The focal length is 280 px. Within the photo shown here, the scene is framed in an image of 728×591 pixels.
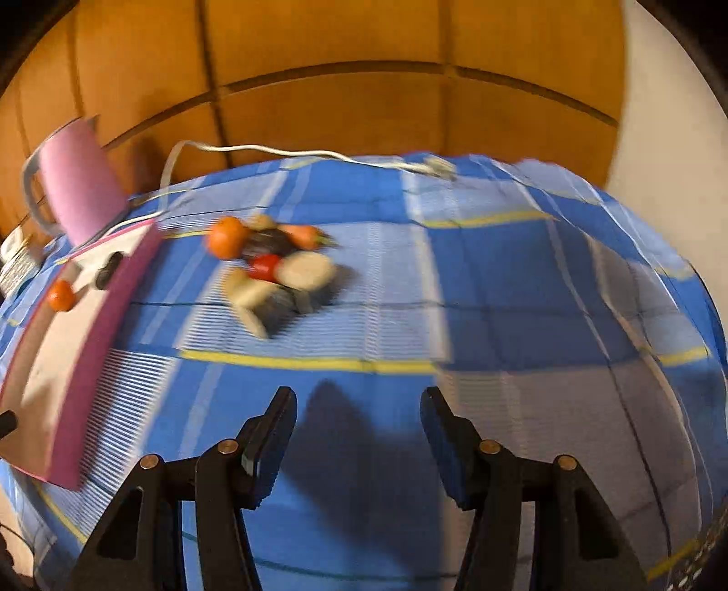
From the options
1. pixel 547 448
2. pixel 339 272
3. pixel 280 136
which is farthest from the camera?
pixel 280 136

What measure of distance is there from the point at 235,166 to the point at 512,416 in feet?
1.797

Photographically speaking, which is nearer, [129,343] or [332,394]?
[332,394]

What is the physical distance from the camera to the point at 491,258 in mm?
213

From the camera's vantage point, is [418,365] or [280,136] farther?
[280,136]

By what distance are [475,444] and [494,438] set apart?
0.059m

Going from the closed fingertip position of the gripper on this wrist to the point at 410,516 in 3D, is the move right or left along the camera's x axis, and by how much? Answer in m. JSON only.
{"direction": "right", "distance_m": 0.021}

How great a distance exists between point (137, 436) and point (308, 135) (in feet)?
1.521

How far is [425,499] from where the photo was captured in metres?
0.102

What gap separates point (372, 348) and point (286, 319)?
60 mm

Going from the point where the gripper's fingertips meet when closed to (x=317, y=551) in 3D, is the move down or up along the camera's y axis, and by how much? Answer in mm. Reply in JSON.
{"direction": "down", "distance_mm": 62}

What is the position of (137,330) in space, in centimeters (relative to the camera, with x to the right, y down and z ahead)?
(-18.2, 1.1, 17.9)

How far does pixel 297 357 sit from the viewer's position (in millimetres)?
159

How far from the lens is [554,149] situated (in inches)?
13.79

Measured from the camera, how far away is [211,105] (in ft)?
1.085

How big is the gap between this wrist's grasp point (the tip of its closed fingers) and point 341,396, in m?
0.017

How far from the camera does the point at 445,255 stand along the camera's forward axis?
217mm

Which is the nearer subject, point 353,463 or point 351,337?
point 353,463

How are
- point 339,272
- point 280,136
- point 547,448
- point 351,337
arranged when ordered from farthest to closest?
point 280,136 > point 339,272 > point 351,337 > point 547,448

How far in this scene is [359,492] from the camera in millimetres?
107

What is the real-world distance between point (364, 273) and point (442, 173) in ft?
0.672

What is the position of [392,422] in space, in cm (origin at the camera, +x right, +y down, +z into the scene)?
(1.7, 5.1, 13.0)

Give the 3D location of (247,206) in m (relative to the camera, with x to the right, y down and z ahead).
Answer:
(-0.134, -0.135, 0.301)

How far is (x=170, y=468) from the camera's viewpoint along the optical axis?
6.4 cm

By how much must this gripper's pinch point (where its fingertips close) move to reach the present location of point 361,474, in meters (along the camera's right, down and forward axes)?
(0.001, 0.035, -0.016)

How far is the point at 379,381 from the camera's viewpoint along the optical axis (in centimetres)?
14.7

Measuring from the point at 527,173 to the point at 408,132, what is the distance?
21.0 centimetres
